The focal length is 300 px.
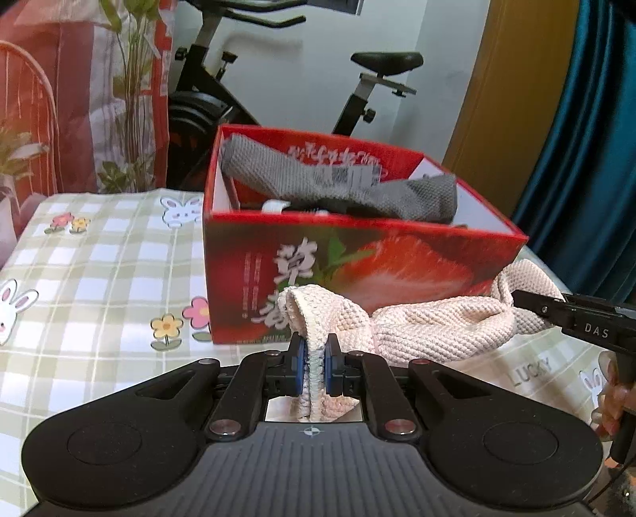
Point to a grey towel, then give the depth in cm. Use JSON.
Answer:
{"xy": [338, 187], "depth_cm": 32.0}

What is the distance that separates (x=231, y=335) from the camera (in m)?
0.24

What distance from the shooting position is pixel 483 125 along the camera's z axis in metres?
0.65

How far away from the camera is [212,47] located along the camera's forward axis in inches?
37.25

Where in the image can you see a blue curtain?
[588,139]

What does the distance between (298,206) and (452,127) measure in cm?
73.7

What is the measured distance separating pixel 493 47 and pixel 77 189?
104.5 centimetres

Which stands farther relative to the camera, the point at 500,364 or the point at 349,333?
the point at 500,364

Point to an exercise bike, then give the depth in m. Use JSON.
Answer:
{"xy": [358, 92], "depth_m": 0.884}

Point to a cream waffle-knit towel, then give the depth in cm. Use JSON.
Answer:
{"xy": [429, 326], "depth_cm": 18.3}

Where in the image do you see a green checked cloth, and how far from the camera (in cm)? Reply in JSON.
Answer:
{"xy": [99, 271], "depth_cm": 27.5}

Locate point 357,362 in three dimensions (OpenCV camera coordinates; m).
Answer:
(0.016, 0.033, 0.103)

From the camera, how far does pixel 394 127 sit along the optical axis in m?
1.21

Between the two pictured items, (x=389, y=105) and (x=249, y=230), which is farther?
(x=389, y=105)

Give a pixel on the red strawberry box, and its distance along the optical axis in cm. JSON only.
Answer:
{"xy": [358, 259], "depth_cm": 21.4}

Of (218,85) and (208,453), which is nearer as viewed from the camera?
(208,453)

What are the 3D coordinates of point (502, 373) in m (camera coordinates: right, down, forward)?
(0.214, 0.118, 0.273)

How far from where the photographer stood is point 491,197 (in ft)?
2.58

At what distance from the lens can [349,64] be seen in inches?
41.01

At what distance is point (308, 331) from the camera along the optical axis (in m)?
0.14

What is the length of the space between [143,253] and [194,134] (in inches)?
31.05

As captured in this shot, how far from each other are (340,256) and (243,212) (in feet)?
0.25

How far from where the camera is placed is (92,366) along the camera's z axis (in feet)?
0.64
